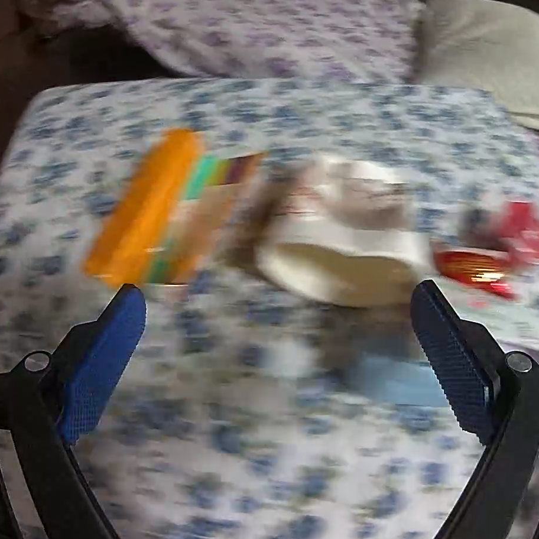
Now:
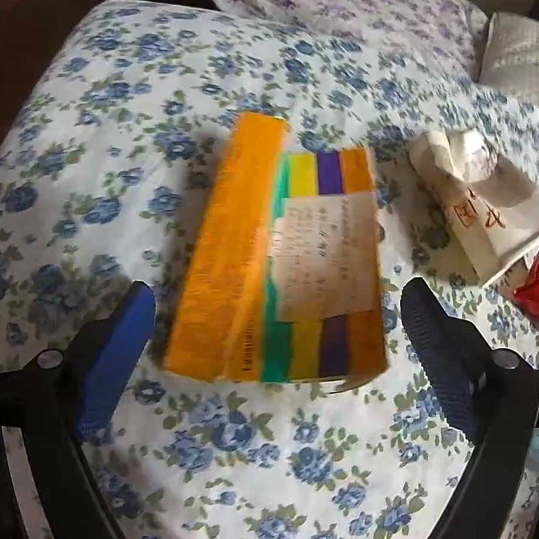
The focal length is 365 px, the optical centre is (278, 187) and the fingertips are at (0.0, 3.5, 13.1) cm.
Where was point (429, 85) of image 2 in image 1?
[325, 100]
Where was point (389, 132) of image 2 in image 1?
[278, 155]
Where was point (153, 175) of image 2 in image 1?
[86, 232]
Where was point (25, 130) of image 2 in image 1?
out of view
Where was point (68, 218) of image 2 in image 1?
[33, 274]
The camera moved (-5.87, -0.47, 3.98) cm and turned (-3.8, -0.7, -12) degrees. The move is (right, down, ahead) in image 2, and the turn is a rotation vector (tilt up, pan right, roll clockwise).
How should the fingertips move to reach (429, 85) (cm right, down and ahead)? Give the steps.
Match in image 1: (325, 100)
Lens distortion: too large to triangulate
Depth by eye: about 26.4 cm
Right of the camera: about 12.0 cm
Down from the camera: about -8.1 cm
From the fingertips = (right, down, depth) - fingertips = (12.0, -8.1, 26.4) - (0.0, 3.5, 13.1) = (12.0, -11.6, 13.3) cm
Between the fingers? no
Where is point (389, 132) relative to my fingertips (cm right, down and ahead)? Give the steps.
Match in image 1: (278, 155)
Lens distortion: small
With the camera's turn undone = (278, 155) rotated by (3.8, 0.7, 12) degrees = (292, 132)
Disparity in x = 292 - 389 = -97 px
Pixels from centre = 292 - 278 = 14 px
Depth = (focal length * move right - pixels from centre * move ahead) / disparity = (365 * (-5.87) - 14 * 3.98) / (-97) = (-2142.55 - 55.72) / (-97) = -2198.27 / (-97) = 22.7 cm
Right of the camera: about 7.2 cm
Down from the camera: about -3.6 cm
From the fingertips = (right, down, depth) - fingertips = (7.2, -3.6, 22.7) - (0.0, 3.5, 13.1) = (7.2, -7.1, 9.6) cm
Between the fingers? no
